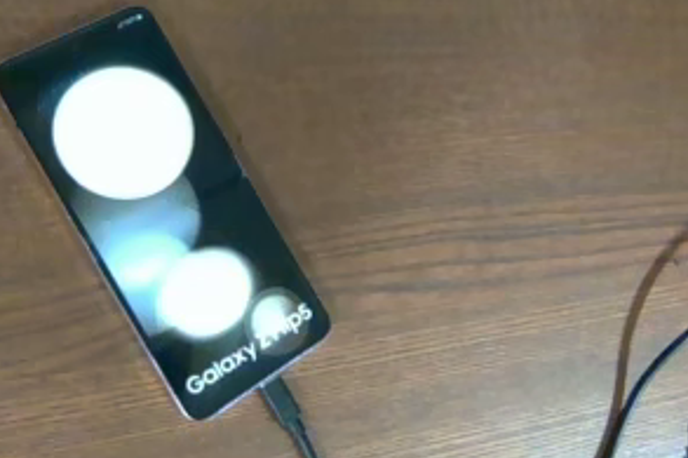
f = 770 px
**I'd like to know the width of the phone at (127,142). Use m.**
0.069

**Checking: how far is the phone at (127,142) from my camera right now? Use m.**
0.314

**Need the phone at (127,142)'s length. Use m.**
0.164

